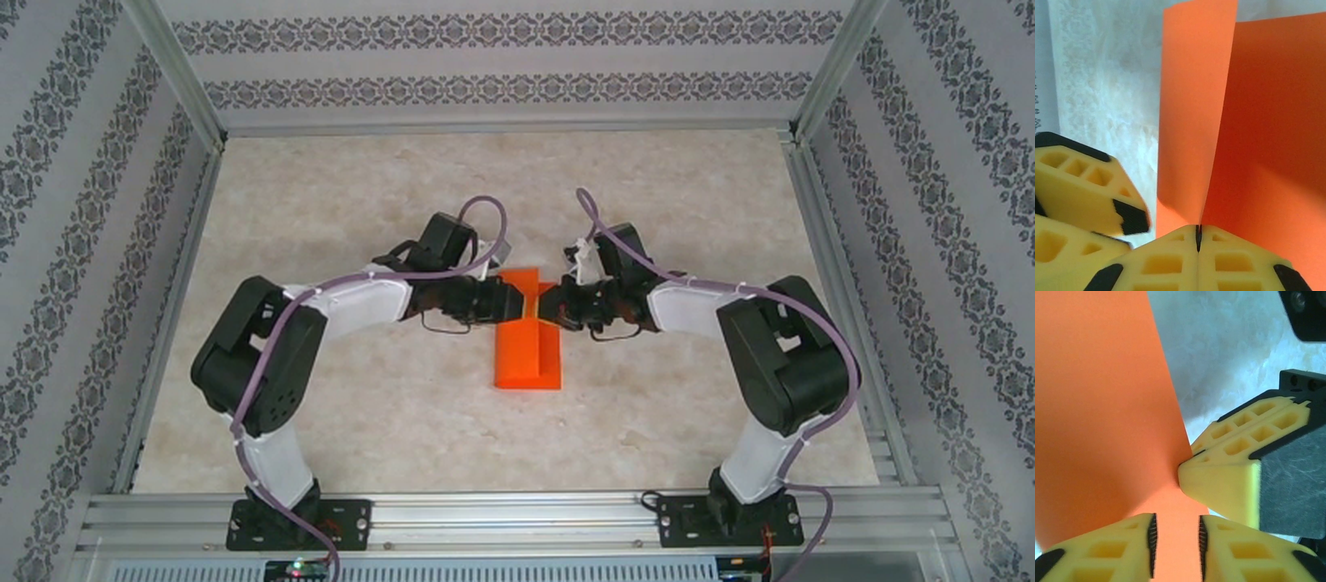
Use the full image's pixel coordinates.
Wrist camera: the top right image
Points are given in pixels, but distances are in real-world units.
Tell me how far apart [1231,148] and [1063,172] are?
8.7cm

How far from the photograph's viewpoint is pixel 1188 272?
6.0 cm

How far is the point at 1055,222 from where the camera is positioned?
91 millimetres

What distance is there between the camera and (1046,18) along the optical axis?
1.900 ft

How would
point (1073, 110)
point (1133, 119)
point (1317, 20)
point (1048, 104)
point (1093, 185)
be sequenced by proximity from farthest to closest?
point (1048, 104) → point (1073, 110) → point (1133, 119) → point (1093, 185) → point (1317, 20)

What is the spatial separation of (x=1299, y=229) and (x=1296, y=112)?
0.178 feet

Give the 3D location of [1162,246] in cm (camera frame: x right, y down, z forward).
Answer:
(-0.5, 3.1, 7.4)

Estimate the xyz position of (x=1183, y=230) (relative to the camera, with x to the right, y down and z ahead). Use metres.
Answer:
(0.001, 0.030, 0.085)

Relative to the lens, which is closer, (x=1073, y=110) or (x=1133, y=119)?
(x=1133, y=119)

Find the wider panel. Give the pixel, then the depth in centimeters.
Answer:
(1301, 158), 10.2 centimeters

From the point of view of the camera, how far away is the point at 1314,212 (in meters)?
0.100

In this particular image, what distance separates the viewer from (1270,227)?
4.75 inches

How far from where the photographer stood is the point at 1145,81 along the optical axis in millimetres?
215

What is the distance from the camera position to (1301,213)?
10.5 cm

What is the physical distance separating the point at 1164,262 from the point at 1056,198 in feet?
0.235

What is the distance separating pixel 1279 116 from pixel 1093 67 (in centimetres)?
28.8

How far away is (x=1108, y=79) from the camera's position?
29.1cm

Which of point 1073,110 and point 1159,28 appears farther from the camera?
point 1073,110
